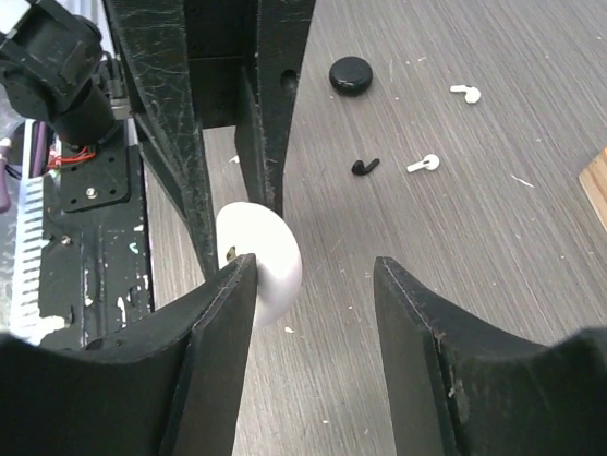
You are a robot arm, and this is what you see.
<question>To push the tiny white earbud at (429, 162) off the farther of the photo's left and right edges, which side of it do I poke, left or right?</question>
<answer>Right</answer>
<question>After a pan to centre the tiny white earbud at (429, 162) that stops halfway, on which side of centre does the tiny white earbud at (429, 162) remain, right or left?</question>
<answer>Right</answer>
